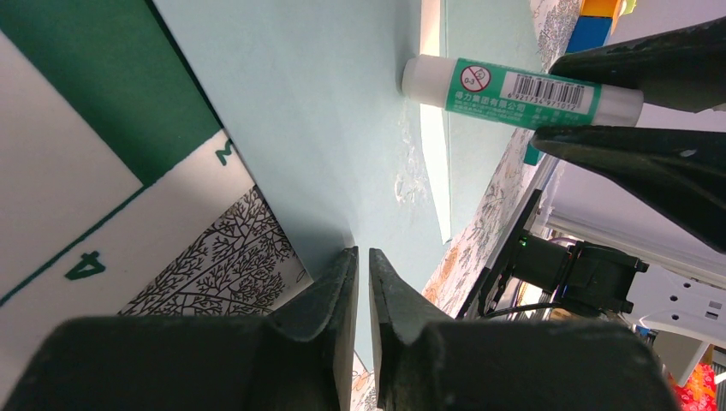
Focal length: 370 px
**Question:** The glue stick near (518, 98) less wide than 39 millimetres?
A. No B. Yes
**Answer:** B. Yes

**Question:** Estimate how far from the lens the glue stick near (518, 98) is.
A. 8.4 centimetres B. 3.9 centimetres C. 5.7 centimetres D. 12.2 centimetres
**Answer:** D. 12.2 centimetres

